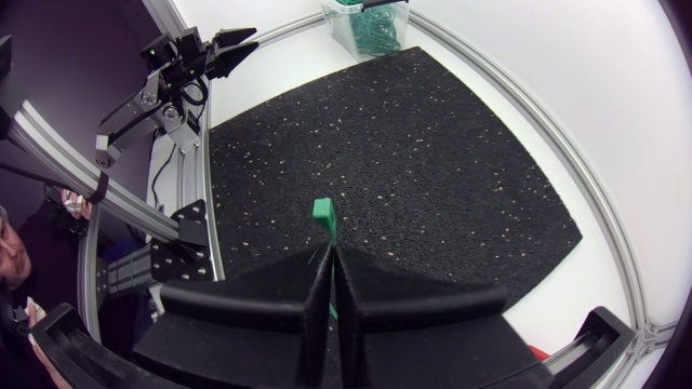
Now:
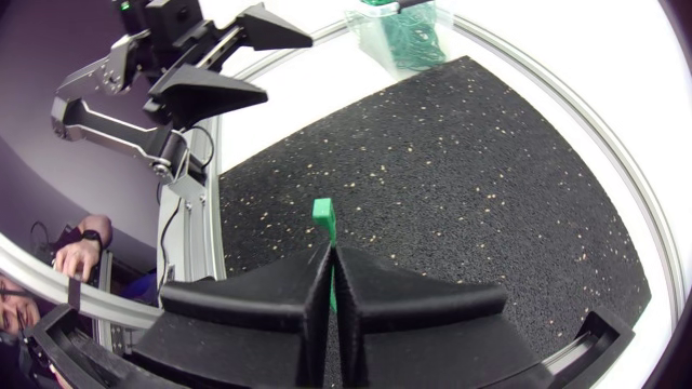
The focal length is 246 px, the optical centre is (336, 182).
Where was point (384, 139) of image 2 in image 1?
[342, 102]
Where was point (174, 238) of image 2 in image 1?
[167, 177]
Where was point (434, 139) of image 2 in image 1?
[379, 103]
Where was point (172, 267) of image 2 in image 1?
[162, 206]
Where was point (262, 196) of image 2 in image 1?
[246, 141]
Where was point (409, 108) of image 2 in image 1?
[364, 82]
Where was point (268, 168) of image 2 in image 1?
[252, 121]
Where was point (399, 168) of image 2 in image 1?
[352, 120]
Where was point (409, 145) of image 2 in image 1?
[360, 106]
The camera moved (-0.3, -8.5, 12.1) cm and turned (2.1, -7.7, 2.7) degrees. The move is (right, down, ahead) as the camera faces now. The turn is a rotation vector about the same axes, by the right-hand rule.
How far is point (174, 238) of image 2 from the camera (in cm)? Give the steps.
Same point in image 1: (167, 177)
Lens distortion: too large to triangulate
Estimated depth ≈ 44.6 cm
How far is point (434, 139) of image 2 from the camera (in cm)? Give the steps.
Same point in image 1: (379, 103)
Lens distortion: too large to triangulate
Estimated depth ≈ 34.8 cm
